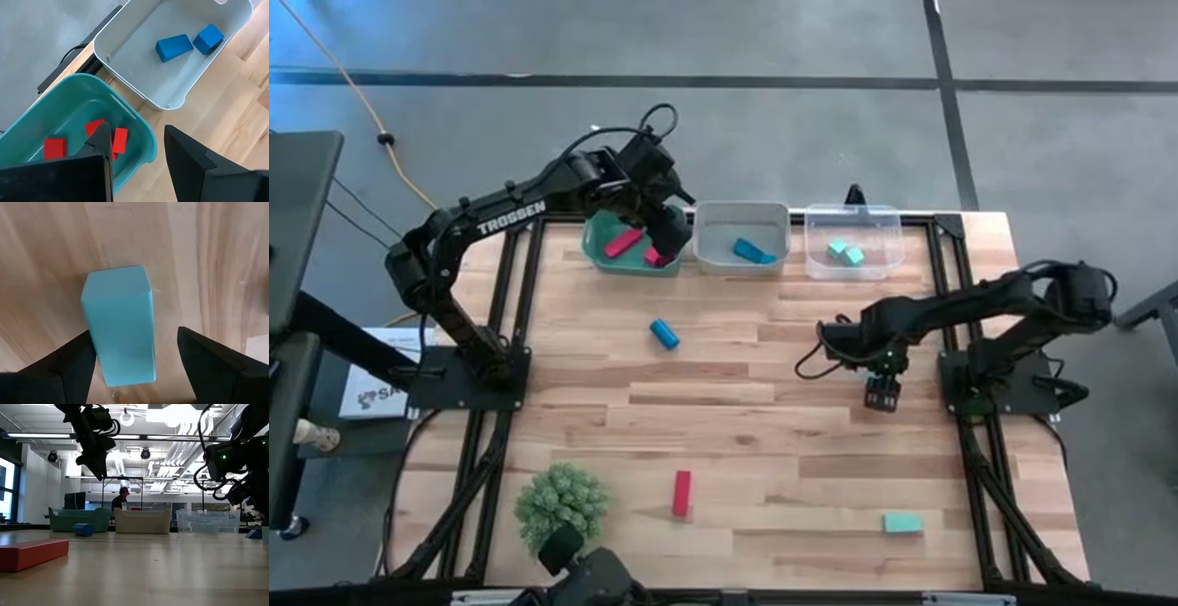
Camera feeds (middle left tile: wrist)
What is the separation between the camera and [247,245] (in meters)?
0.103

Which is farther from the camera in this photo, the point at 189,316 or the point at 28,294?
the point at 189,316

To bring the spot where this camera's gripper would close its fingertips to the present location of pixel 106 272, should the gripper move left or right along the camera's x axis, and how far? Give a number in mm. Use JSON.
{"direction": "left", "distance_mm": 18}

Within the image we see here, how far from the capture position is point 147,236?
95 millimetres

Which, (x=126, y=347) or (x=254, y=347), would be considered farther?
(x=254, y=347)

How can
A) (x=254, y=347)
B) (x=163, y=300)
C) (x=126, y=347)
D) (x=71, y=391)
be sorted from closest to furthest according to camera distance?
(x=71, y=391) < (x=126, y=347) < (x=163, y=300) < (x=254, y=347)

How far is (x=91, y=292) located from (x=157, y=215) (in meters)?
0.050

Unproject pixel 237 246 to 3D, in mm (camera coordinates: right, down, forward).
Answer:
(56, -31, 103)

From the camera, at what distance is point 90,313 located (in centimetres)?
7.8

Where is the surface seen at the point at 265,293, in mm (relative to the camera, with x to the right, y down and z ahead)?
(84, -6, 122)

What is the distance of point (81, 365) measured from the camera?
7.4 centimetres

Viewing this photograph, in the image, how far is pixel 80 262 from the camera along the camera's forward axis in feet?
0.322

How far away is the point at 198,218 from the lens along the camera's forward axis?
9.3cm

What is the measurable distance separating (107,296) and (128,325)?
0.016 metres

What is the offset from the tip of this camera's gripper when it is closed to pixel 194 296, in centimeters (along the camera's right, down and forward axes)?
(3.5, -2.3, 0.9)

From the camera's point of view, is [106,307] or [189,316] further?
[189,316]

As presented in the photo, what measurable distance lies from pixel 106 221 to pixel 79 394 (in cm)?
8.0

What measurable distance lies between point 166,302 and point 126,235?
0.161 ft

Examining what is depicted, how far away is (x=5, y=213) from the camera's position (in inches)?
3.20

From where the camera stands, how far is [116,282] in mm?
86

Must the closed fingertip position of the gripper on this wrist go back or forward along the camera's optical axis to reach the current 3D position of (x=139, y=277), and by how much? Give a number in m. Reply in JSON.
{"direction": "back", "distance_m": 0.021}

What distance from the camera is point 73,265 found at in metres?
0.099

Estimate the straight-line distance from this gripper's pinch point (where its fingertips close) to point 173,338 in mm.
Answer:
38

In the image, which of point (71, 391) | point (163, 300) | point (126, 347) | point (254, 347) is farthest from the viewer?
point (254, 347)

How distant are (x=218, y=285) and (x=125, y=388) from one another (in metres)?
0.119

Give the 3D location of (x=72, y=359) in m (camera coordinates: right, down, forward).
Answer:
(-0.023, 0.021, 0.066)

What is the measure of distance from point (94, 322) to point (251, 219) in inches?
3.72
